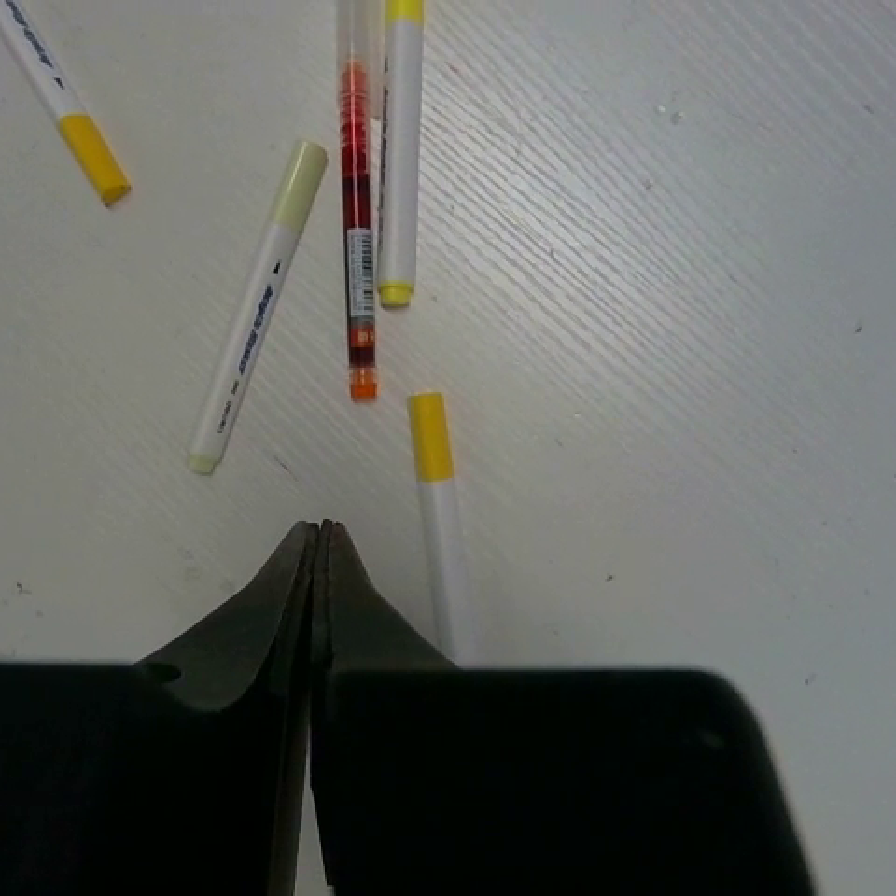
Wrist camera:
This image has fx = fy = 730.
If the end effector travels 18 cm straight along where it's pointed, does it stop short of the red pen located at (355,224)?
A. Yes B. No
B
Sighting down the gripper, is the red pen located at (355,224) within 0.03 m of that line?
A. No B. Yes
B
